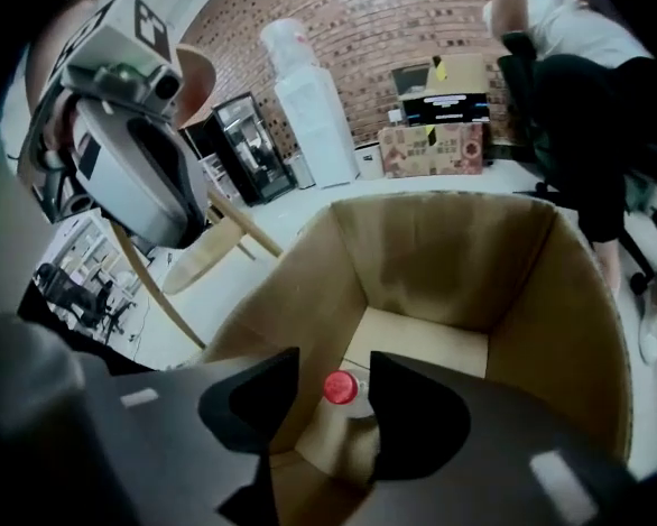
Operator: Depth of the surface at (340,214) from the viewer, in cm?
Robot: 26.5 cm.
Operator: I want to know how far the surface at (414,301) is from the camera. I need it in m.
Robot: 0.303 m.
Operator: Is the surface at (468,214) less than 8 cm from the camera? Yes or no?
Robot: No.
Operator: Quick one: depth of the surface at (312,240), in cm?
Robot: 23.3 cm.
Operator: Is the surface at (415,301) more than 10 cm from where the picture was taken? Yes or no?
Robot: Yes.
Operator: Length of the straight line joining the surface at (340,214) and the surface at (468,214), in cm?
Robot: 18.3 cm.
